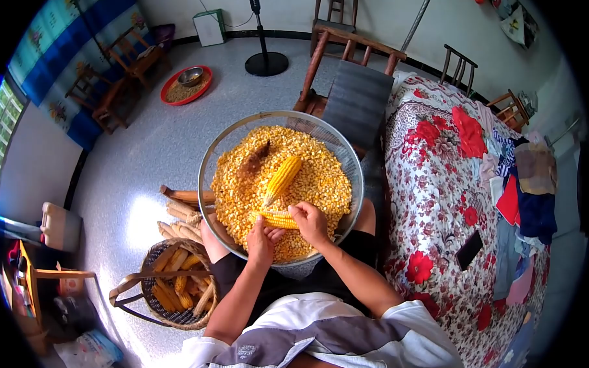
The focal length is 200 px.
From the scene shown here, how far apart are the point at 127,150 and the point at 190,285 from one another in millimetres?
1193

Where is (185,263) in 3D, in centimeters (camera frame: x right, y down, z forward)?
(-48.5, 35.6, 74.6)

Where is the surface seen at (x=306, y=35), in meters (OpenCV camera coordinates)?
(0.120, -1.380, 1.476)

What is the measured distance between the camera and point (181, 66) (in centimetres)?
150.8

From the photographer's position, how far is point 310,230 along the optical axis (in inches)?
18.50

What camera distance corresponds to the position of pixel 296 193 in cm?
60.0

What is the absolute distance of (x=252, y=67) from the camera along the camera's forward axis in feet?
4.753

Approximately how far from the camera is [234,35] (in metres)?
1.651

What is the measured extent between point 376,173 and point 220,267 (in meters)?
0.968

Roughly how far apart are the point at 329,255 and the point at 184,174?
3.330 ft

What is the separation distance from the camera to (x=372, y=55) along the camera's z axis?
1.629 meters

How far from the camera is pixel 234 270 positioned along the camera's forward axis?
1.675 feet

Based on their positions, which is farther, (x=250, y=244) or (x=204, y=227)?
(x=204, y=227)

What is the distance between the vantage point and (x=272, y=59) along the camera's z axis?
4.810ft

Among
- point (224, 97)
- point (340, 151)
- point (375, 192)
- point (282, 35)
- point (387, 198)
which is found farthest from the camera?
point (282, 35)

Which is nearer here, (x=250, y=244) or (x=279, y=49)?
(x=250, y=244)

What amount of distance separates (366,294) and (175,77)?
1959 mm

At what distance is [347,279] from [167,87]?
1.861 m

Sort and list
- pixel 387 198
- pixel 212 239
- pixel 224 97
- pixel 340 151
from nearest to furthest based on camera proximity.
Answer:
pixel 212 239
pixel 340 151
pixel 387 198
pixel 224 97

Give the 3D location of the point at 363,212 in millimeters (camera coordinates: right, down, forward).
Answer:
(215, 87, 589)

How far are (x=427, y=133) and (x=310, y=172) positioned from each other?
495mm

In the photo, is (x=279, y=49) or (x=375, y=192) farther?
(x=279, y=49)

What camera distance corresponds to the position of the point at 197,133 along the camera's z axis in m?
1.186
